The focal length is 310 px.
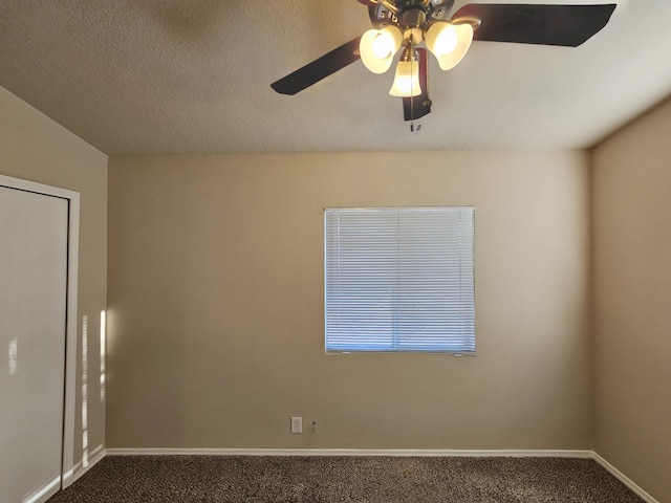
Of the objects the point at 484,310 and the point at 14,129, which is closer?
the point at 14,129

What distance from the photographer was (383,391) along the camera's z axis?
97.5 inches

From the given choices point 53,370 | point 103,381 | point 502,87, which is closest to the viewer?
point 502,87

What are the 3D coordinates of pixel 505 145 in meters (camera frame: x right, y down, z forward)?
(1.31, -0.82, 2.40)

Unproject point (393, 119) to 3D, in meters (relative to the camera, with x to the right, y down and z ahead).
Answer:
(0.38, -0.86, 2.02)

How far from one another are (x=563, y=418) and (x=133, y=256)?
3657 millimetres

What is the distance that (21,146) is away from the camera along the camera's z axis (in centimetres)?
186

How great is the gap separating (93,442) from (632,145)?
4.41 m

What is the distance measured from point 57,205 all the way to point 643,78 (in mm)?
3545

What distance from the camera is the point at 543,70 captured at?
1533 millimetres

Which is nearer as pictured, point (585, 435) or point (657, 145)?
point (657, 145)

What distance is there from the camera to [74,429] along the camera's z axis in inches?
87.7

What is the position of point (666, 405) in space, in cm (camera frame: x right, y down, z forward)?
(196, 91, 184)

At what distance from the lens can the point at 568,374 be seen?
2.43 metres

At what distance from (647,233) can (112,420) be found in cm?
407

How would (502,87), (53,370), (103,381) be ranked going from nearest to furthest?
(502,87), (53,370), (103,381)

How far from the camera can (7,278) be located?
1802 mm

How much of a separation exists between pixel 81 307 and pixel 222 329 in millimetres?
1003

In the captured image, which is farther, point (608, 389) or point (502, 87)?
point (608, 389)

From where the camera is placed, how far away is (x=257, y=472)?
2264 mm

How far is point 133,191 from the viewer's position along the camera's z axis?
2.56 m

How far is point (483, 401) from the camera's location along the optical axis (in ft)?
8.03

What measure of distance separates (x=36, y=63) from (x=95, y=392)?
223cm
